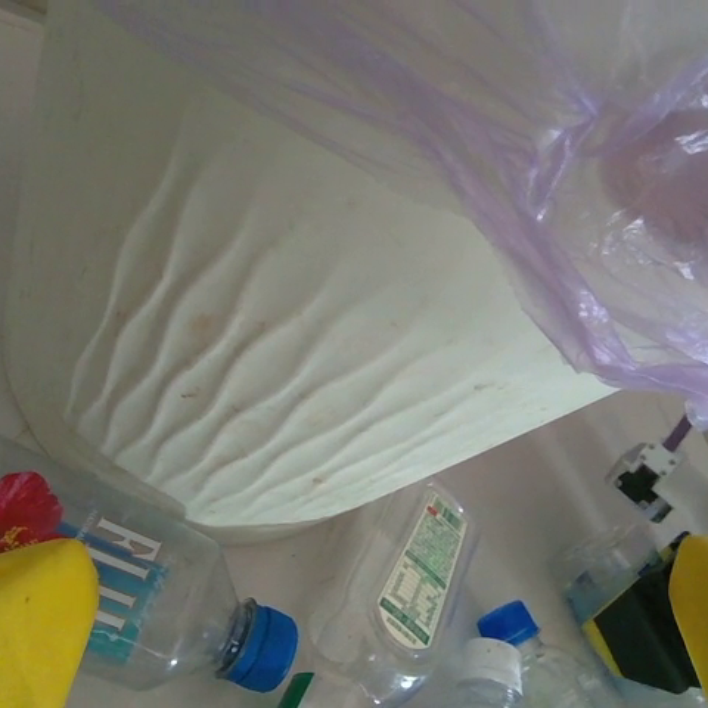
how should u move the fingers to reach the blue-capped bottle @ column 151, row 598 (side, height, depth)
Left by 7.9 cm, down by 9.2 cm and forward by 7.5 cm

